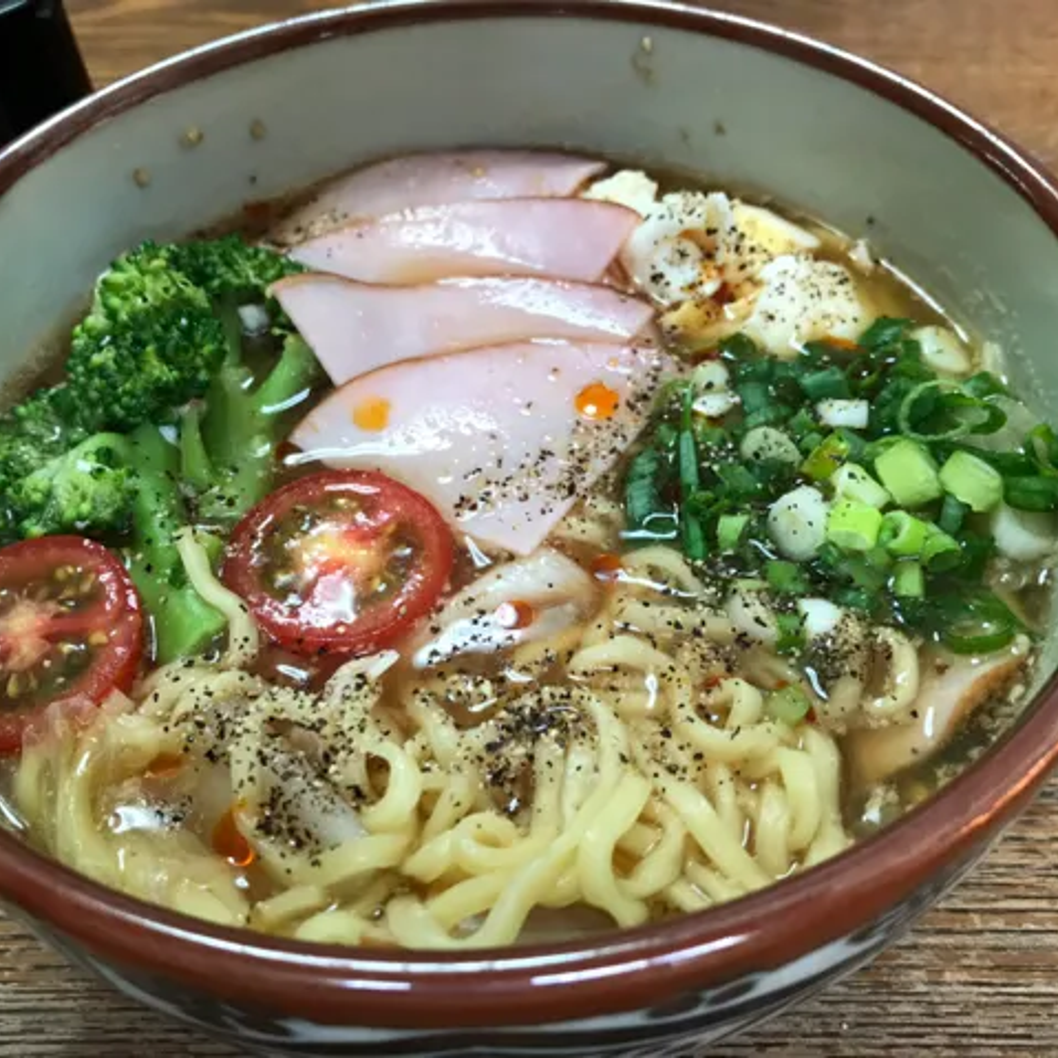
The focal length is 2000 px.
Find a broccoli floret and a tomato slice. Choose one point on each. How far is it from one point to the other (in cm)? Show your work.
Broccoli floret: pixel (164, 328), depth ≈ 29.3 cm
Tomato slice: pixel (341, 562), depth ≈ 27.5 cm
Offset across the image ≈ 4.4 cm
Depth offset = 29.3 - 27.5 = 1.8 cm
Distance = sqrt(offset across the image^2 + depth offset^2) = sqrt(4.4^2 + 1.8^2) = 4.8 cm
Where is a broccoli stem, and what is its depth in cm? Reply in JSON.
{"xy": [162, 553], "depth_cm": 27.7}
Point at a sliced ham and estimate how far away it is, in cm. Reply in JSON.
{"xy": [493, 431], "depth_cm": 29.5}
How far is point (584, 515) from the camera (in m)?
0.29
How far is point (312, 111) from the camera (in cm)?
31.9
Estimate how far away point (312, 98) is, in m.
0.32
